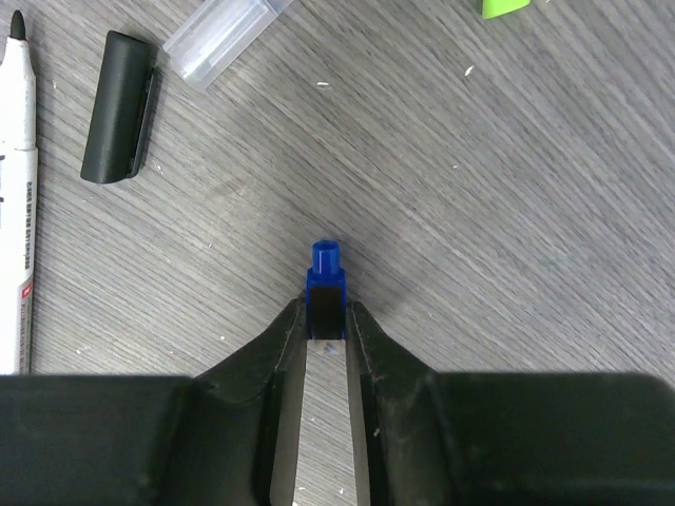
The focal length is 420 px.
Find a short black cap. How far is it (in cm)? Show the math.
Position in the image: (118, 127)
Opposite edges: (108, 183), (136, 39)
Apparent span = √((136 − 108)² + (183 − 39)²) = 147 px
Real span ≈ 4.0 cm
Depth = focal length × real span / apparent span = 420 × 4.0 / 147 = 11.4 cm
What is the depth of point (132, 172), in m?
0.123
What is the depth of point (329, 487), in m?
0.192
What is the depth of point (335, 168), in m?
0.130
